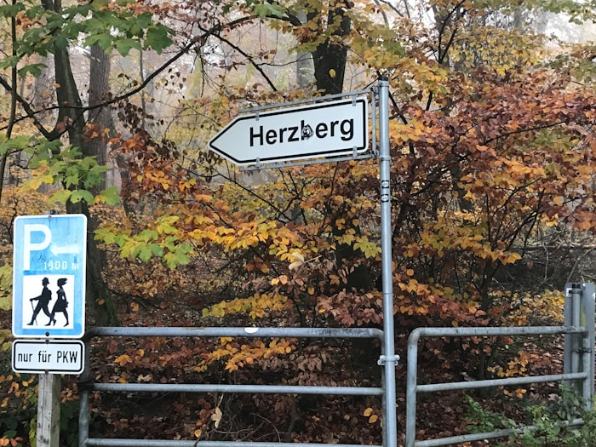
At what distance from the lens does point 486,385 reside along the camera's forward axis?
4203 millimetres

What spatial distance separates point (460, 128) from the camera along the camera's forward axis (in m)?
5.32

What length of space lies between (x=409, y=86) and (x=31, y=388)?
492 centimetres

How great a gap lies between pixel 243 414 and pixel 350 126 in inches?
136

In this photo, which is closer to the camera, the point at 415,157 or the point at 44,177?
the point at 44,177

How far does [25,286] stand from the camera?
3608 millimetres

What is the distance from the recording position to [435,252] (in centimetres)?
629

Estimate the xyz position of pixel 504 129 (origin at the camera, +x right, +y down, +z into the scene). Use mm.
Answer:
(1880, -852, 5451)

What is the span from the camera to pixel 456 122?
5.38 meters

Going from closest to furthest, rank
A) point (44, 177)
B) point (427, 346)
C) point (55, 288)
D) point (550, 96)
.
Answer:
1. point (55, 288)
2. point (44, 177)
3. point (550, 96)
4. point (427, 346)

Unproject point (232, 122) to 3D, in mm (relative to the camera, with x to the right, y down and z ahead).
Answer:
(-461, -712, 4122)

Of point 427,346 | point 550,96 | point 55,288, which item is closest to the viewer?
point 55,288

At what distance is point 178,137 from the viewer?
34.1 feet

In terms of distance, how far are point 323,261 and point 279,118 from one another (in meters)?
1.96

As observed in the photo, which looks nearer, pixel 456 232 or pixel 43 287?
pixel 43 287

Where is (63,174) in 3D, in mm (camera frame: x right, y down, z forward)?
(-1862, -392, 4576)

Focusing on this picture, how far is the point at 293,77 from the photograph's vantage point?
2496 centimetres

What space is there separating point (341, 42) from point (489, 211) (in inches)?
95.0

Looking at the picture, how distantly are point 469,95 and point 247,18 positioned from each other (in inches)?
101

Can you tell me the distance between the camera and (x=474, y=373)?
276 inches

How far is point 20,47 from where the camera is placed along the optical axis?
489cm

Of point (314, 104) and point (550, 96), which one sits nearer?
point (314, 104)

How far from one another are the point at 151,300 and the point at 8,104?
20.7 ft
